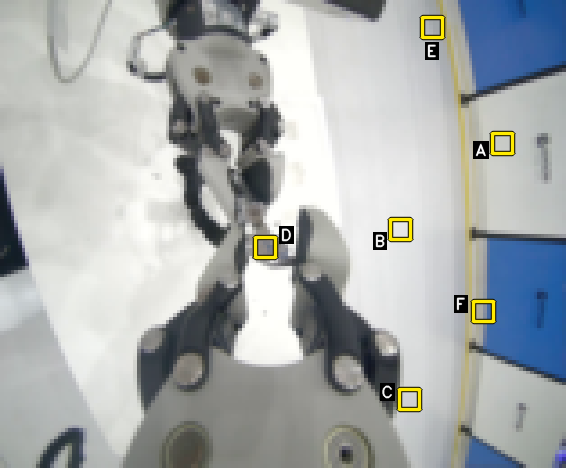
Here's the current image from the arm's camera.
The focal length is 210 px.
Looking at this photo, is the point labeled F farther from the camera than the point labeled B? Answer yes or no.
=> yes
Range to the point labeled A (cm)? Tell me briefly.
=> Looking through the camera, the point labeled A is about 210 centimetres away.
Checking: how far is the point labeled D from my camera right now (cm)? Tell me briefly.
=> In camera coordinates, the point labeled D has a depth of 13 centimetres.
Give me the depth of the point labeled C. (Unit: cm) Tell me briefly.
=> Seen from the camera, the point labeled C lies at a depth of 191 centimetres.
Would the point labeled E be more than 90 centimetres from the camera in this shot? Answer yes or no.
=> yes
